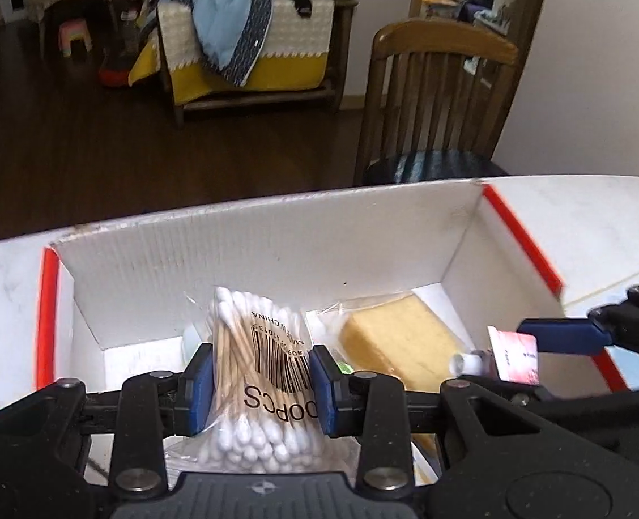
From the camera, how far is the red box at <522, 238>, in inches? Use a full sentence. Measured from the camera, the red box at <522, 238> is 9.7 inches away.
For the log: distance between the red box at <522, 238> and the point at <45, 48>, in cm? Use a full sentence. A straight line from the red box at <522, 238> to the point at <45, 48> would be 329.9 centimeters long.
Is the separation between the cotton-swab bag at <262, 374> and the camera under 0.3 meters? Yes
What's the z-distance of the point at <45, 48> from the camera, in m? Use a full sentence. Along the camera's viewing axis, the point at <45, 48> is 2.310 meters out.
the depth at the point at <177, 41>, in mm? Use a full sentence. The camera sees the point at <177, 41> at a depth of 1378 millimeters.
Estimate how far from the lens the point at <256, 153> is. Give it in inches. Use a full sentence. From where the picture was taken, the point at <256, 153> is about 65.5 inches away.
